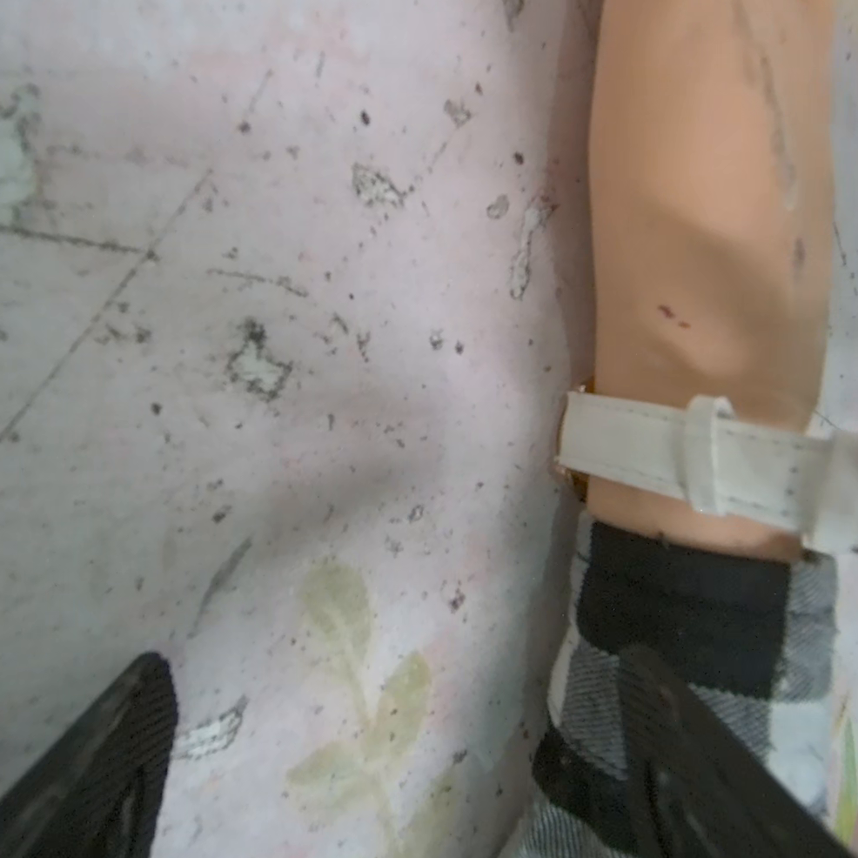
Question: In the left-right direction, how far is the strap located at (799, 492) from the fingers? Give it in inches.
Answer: right by 2.9

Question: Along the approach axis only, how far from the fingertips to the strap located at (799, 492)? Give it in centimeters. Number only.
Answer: 2.1

